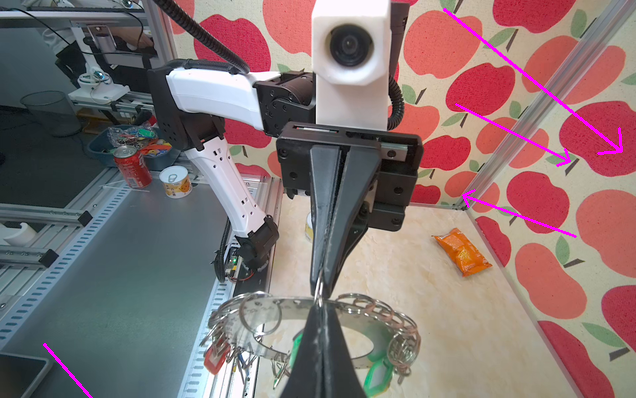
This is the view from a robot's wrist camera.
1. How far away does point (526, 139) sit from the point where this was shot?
27.4 in
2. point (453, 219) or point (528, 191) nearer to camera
point (528, 191)
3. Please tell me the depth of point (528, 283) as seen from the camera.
25.6 in
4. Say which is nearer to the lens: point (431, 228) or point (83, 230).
point (83, 230)
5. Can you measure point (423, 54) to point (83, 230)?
38.5 in
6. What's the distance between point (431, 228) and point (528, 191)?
11.5 in
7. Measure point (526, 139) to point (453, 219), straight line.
12.5 in
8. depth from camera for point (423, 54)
22.2 in
